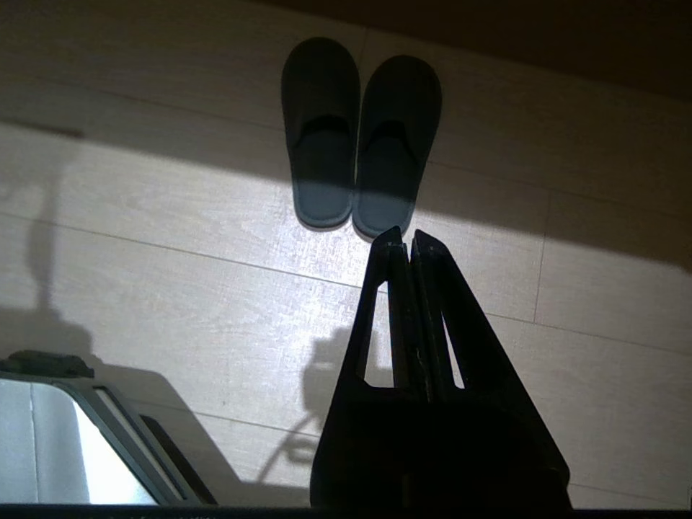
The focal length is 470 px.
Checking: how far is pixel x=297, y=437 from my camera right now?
58.8 centimetres
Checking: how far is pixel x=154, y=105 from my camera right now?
66.2 centimetres
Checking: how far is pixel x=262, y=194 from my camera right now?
64.4 centimetres
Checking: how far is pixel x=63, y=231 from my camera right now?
62.8 centimetres
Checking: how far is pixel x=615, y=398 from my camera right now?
60.4 centimetres
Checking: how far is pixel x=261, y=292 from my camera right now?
62.0 centimetres
